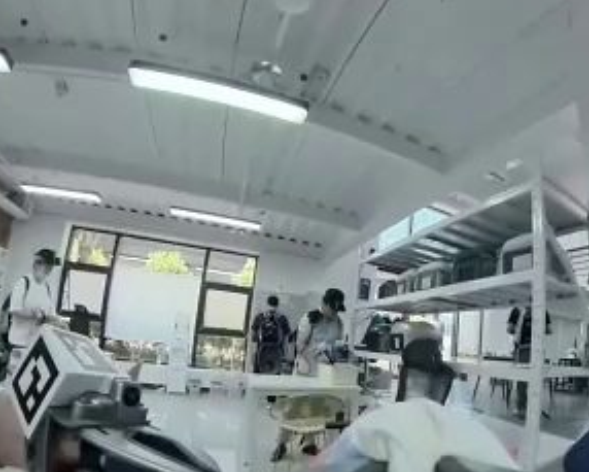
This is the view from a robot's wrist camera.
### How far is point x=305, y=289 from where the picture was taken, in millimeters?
5834 millimeters

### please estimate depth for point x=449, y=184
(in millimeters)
2634 millimeters

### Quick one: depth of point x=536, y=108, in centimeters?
169.9 centimeters

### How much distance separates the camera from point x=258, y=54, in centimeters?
219.7 centimeters

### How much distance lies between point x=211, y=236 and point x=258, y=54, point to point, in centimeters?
408.1 centimeters

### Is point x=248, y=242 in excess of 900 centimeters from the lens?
no

